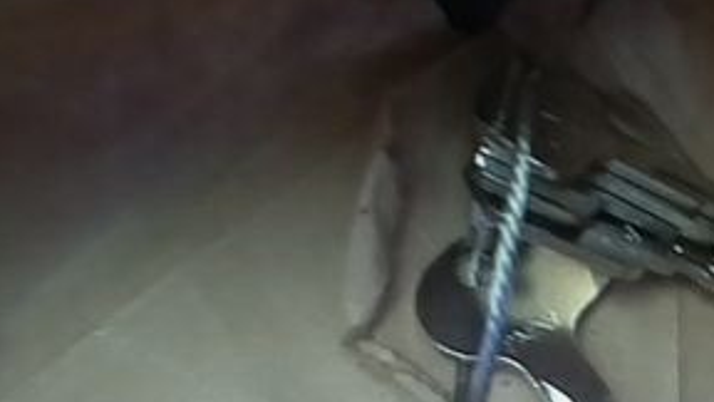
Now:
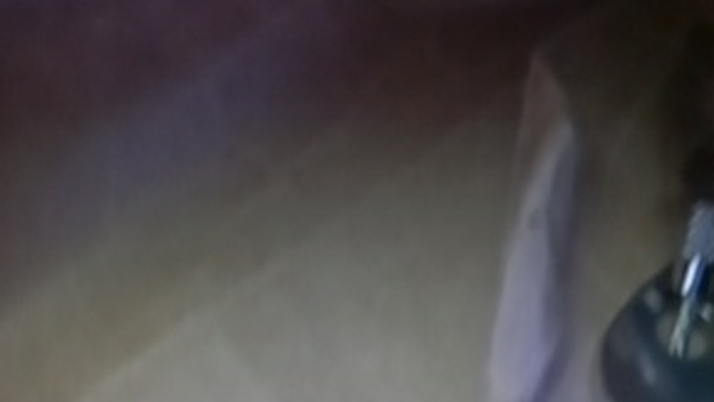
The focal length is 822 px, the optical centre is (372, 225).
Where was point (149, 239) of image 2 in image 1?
[143, 221]
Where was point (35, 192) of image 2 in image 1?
[69, 192]
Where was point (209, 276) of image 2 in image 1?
[182, 245]
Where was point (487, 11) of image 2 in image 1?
[373, 57]
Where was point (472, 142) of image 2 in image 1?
[356, 152]
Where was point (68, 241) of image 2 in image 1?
[91, 224]
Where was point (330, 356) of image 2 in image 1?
[258, 295]
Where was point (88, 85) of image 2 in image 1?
[100, 121]
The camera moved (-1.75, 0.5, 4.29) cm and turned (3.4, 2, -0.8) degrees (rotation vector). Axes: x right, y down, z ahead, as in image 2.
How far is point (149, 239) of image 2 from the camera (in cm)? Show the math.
In image 1: (143, 221)
Lens distortion: small
With the camera's turn undone = (143, 221) rotated by (-3.4, -2, 0.8) degrees = (111, 267)
Parallax in x = 111 - 149 = -38 px
Pixels from centre = 111 - 372 = -261 px
Depth = (focal length * move right - pixels from centre * move ahead) / parallax = (822 * (-1.75) - (-261) * 4.29) / (-38) = (-1438.5 - (-1119.69)) / (-38) = -318.81 / (-38) = 8.4 cm
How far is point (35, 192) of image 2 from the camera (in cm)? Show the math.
In image 1: (69, 192)
Lens distortion: small
With the camera's turn undone = (69, 192) rotated by (-3.4, -2, 0.8) degrees = (36, 236)
Parallax in y = 236 - 192 = 44 px
Pixels from centre = 236 - 225 = 11 px
Depth = (focal length * move down - pixels from centre * move ahead) / parallax = (822 * 0.5 - 11 * 4.29) / 44 = (411 - 47.19) / 44 = 363.81 / 44 = 8.3 cm
